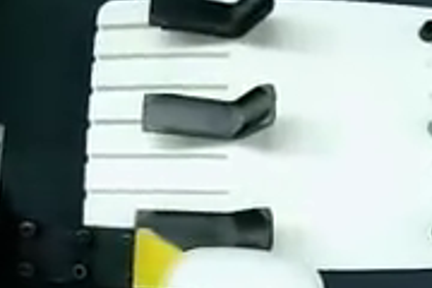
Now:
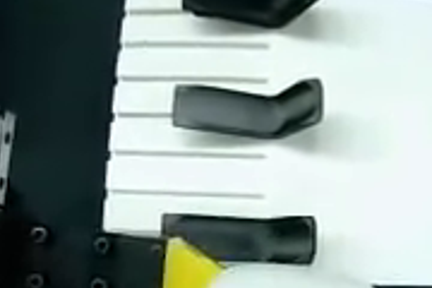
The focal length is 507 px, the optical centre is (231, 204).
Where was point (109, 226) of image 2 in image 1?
[89, 221]
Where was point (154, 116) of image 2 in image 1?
[126, 122]
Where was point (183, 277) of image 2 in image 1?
[151, 260]
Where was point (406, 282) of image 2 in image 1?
[359, 266]
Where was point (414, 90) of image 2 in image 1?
[364, 90]
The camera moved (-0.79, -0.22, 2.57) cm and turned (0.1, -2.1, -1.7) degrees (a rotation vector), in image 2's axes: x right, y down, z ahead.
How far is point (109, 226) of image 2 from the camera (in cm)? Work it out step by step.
In image 1: (89, 221)
Lens distortion: small
Corrected for the turn = (89, 221) rotated by (-0.1, 2.1, 1.7) degrees = (108, 218)
Shift in y = 218 - 226 = -8 px, too small to triangulate
Depth ≈ 25.1 cm
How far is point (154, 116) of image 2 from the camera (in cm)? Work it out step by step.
In image 1: (126, 122)
Lens distortion: small
Corrected for the turn = (126, 122) rotated by (-0.1, 2.1, 1.7) degrees = (148, 121)
Shift in x = 148 - 154 = -6 px, too small to triangulate
Depth ≈ 25.6 cm
